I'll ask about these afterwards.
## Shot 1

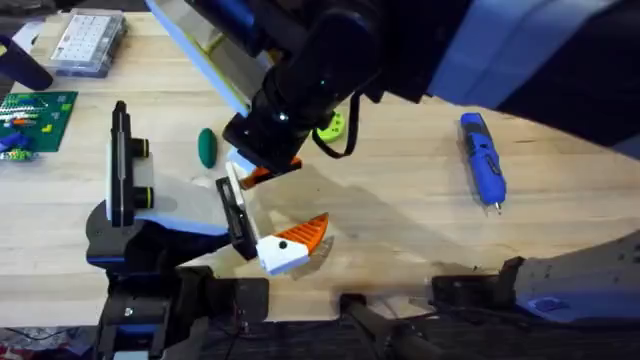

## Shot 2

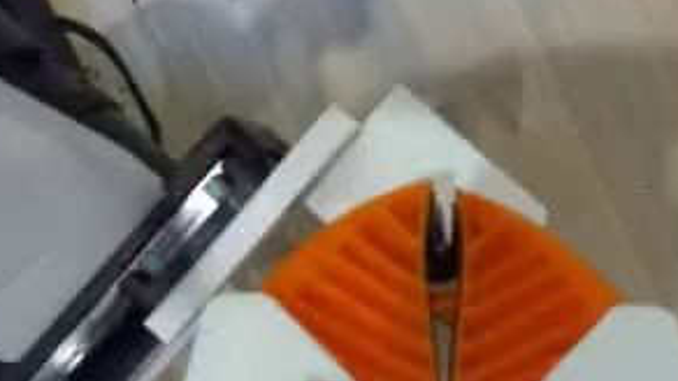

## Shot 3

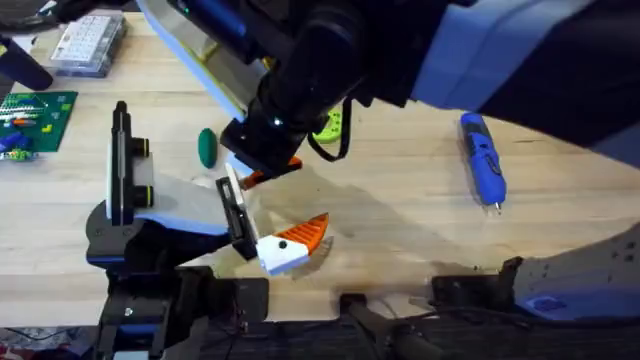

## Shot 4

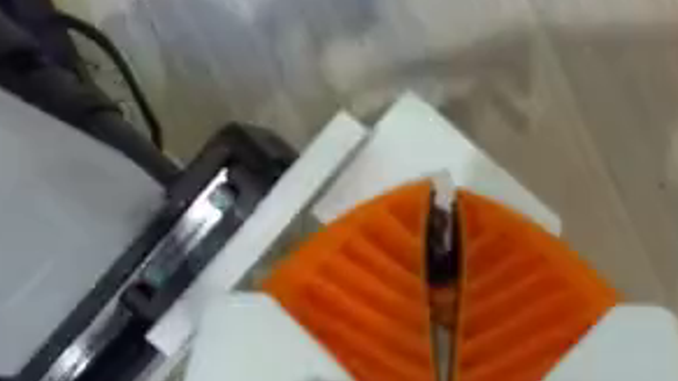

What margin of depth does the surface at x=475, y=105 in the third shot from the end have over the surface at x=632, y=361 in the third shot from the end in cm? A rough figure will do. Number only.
26
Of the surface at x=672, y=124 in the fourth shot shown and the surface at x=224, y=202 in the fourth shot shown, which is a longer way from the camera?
surface at x=672, y=124 in the fourth shot shown
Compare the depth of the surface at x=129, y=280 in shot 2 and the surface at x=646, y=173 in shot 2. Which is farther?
surface at x=646, y=173 in shot 2
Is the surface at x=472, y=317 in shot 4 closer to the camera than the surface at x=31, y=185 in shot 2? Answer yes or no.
Yes
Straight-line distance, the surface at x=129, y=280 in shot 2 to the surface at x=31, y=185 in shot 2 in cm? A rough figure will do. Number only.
4
